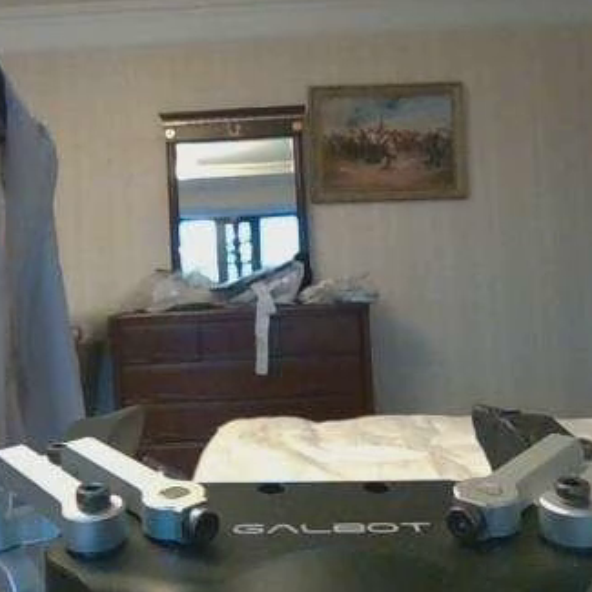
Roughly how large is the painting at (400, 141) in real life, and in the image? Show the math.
True size ≈ 79.3 cm
Endpoints: (312, 144), (463, 140)
Apparent size = sqrt((463 - 312)^2 + (144 - 140)^2) = 151 px
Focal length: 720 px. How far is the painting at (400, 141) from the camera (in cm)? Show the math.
Distance from the camera = focal length * true size / apparent size = 720 * 79.3 / 151 = 378.1 cm
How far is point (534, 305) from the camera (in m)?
3.716
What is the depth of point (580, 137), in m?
3.766
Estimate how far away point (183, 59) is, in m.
3.795
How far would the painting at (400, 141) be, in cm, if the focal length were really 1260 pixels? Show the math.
Distance from the camera = focal length * true size / apparent size = 1260 * 79.3 / 151 = 661.7 cm
